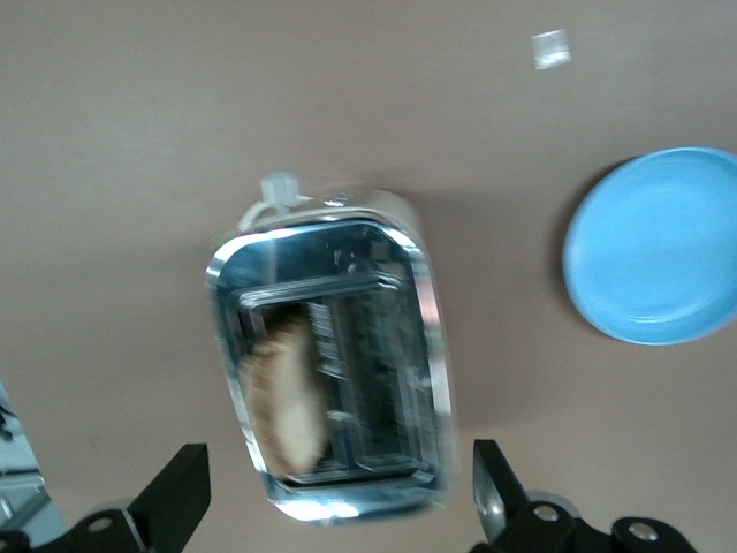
3D dist the surface at x=709, y=25 to the surface at x=689, y=521: 55.4 cm
the surface at x=689, y=521 camera depth: 54.7 cm
the surface at x=668, y=517 vs the surface at x=709, y=25 closest: The surface at x=709, y=25
depth reading for the surface at x=144, y=66: 43.9 cm
the surface at x=437, y=82 camera depth: 42.8 cm
the surface at x=323, y=150 depth (from camera): 45.1 cm
the surface at x=531, y=112 camera depth: 43.0 cm
the surface at x=531, y=112 ↔ the surface at x=323, y=150 distance: 20.8 cm
